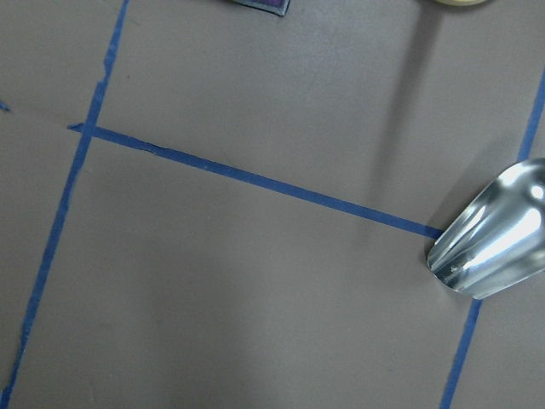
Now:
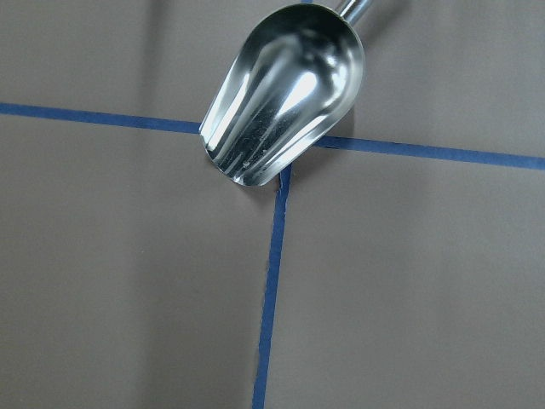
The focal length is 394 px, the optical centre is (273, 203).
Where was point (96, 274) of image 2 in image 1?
[305, 342]
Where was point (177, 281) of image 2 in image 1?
[375, 359]
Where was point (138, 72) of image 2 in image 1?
[371, 166]
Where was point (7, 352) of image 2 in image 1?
[212, 398]
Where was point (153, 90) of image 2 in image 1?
[382, 186]
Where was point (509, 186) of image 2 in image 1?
out of view
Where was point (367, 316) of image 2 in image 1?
out of view
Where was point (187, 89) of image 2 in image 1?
[413, 190]
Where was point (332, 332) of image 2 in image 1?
out of view
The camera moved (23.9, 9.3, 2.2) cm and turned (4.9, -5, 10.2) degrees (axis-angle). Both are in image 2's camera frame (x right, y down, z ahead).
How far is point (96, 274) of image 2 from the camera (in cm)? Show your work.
Match in image 1: (305, 342)
Lens distortion: small
With the camera's turn undone = (305, 342) rotated by (-4.9, 5, -10.2) degrees = (370, 372)
Parallax in x = 370 - 96 = 274 px
Pixels from centre = 370 - 273 = 97 px
Depth = (focal length * move right - pixels from centre * move ahead) / parallax = (394 * 23.9 - 97 * 2.2) / 274 = (9416.6 - 213.4) / 274 = 9203.2 / 274 = 33.6 cm
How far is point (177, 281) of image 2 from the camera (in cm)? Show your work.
Match in image 1: (375, 359)
Lens distortion: small
With the camera's turn undone = (375, 359) rotated by (-4.9, 5, -10.2) degrees = (448, 379)
Parallax in x = 448 - 177 = 271 px
Pixels from centre = 448 - 273 = 175 px
Depth = (focal length * move right - pixels from centre * move ahead) / parallax = (394 * 23.9 - 175 * 2.2) / 271 = (9416.6 - 385) / 271 = 9031.6 / 271 = 33.3 cm
